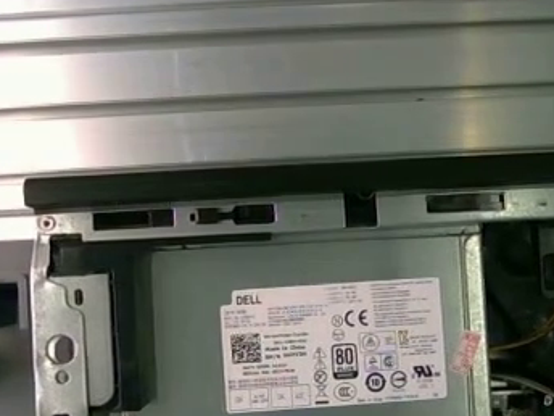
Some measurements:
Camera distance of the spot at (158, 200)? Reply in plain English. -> Seen from the camera, the spot at (158, 200) lies at a depth of 21.1 cm.
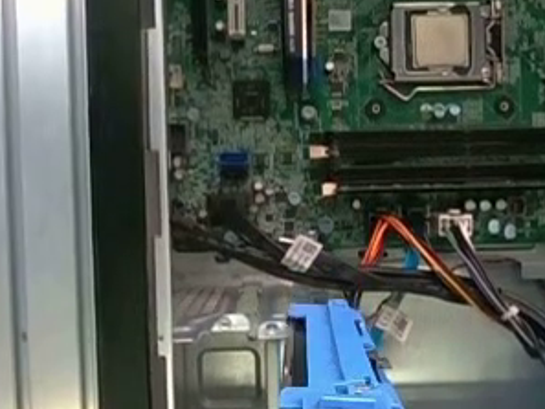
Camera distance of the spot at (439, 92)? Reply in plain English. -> Seen from the camera, the spot at (439, 92) lies at a depth of 41.5 cm.
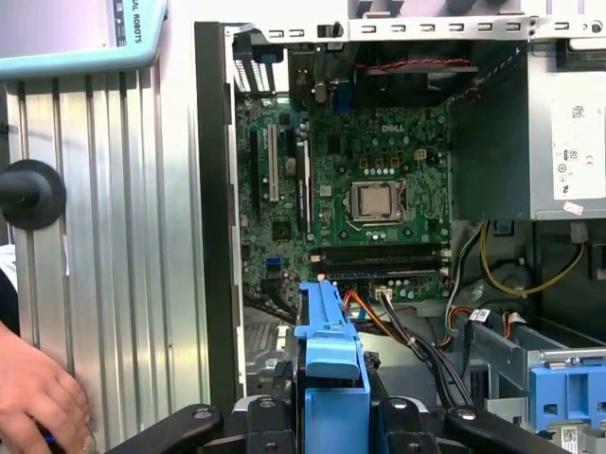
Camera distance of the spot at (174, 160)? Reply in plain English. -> Seen from the camera, the spot at (174, 160) lies at a depth of 44.4 cm.
